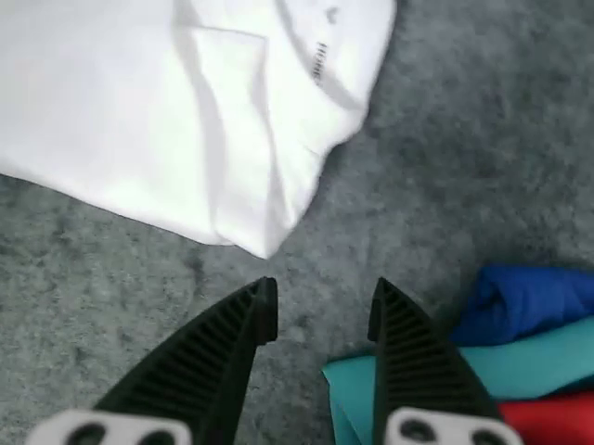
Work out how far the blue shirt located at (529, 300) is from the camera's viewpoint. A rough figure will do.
About 17 centimetres
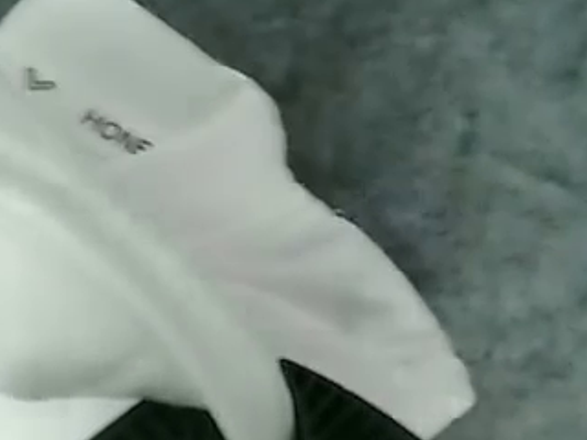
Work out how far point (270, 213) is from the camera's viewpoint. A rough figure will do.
About 15 centimetres
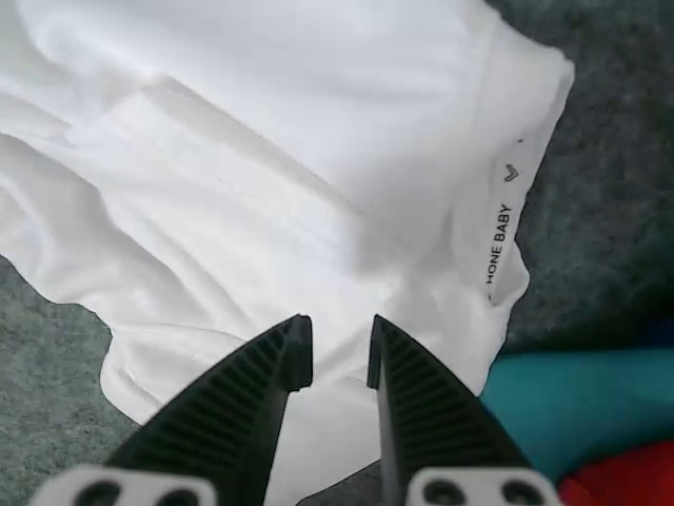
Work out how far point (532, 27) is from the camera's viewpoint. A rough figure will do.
About 13 centimetres
